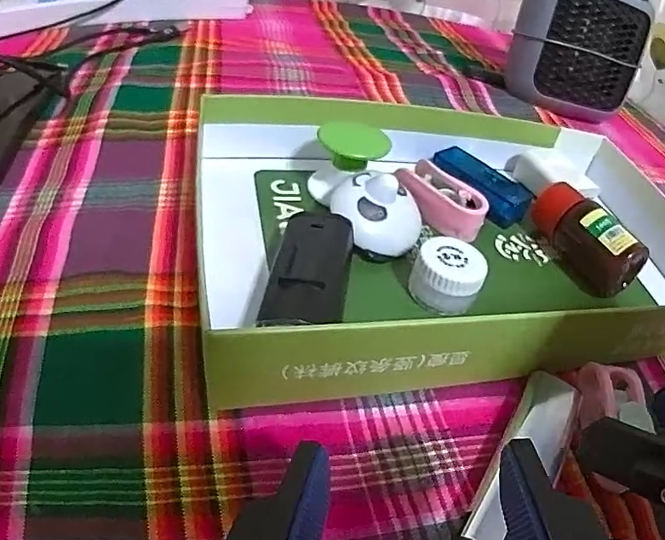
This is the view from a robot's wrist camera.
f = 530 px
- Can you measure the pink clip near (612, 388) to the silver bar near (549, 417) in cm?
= 2.5
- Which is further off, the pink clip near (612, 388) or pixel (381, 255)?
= pixel (381, 255)
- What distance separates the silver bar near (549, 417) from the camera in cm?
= 15.7
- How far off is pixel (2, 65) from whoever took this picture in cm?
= 29.4
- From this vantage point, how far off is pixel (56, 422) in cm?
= 13.9
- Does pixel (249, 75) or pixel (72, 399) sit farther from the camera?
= pixel (249, 75)
